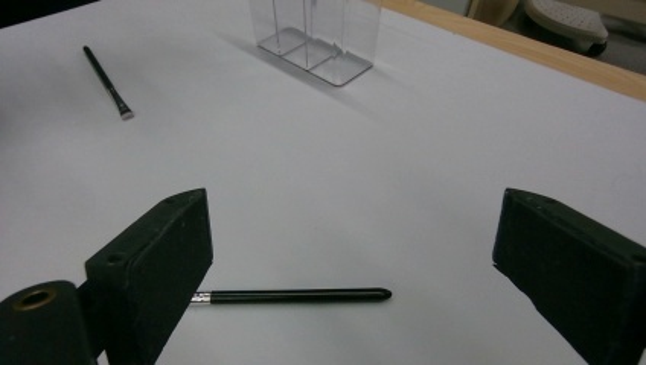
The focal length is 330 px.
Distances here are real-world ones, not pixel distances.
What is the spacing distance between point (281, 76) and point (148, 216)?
28.3 cm

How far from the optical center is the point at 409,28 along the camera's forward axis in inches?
15.73

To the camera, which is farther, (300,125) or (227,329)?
(300,125)

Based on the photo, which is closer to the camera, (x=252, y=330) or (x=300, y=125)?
(x=252, y=330)

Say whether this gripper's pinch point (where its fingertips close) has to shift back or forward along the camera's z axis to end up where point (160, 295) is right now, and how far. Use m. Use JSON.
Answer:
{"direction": "back", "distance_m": 0.043}

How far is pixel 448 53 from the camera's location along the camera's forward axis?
14.25 inches

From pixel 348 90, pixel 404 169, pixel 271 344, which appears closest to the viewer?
pixel 271 344

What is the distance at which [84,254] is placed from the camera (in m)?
0.209

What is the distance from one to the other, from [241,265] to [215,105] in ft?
0.545

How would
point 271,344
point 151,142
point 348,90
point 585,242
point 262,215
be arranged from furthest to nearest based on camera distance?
point 348,90, point 151,142, point 262,215, point 271,344, point 585,242

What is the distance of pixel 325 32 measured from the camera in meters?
0.287

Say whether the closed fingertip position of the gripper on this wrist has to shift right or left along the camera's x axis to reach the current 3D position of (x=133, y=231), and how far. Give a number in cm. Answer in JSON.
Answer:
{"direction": "left", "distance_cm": 4.9}

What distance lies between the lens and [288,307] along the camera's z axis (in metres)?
0.187

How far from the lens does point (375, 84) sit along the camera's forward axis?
1.068 ft

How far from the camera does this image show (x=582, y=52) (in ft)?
4.903

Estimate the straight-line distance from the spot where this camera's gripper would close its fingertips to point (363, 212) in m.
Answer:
0.119

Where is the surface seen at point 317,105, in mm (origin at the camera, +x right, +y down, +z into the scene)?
(-4, -70, 304)

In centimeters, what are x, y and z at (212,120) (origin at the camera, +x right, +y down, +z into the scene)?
(-9.7, -5.4, 29.1)

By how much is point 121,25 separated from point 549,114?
0.485 m

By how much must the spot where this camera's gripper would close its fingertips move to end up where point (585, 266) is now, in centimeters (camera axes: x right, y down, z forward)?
(4.6, 1.1, -4.4)

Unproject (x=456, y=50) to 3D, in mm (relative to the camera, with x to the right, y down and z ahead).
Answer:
(148, -145, 365)

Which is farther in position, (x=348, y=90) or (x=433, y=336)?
(x=348, y=90)

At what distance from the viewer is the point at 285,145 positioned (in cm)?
27.1

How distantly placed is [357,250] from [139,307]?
0.160 m

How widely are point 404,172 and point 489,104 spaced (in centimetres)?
12.5

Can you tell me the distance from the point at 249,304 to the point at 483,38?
42.0 cm

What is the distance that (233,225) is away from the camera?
0.223 meters
